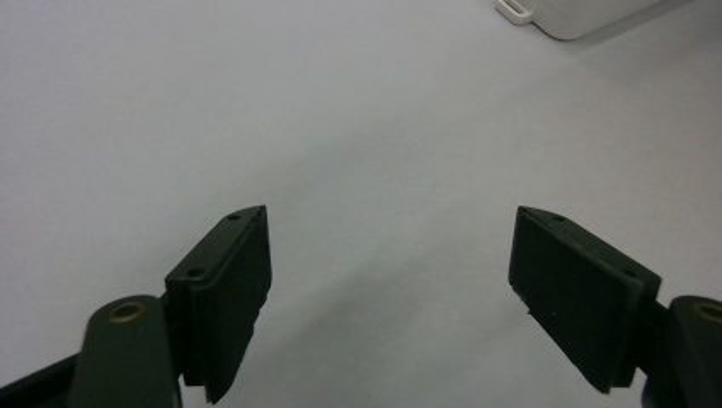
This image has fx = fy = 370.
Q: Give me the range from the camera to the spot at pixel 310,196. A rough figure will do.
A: Approximately 15 cm.
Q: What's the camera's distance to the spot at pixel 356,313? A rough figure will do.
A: Estimated at 13 cm.
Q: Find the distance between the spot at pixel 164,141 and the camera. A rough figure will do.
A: Approximately 17 cm.
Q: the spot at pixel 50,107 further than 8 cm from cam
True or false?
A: True
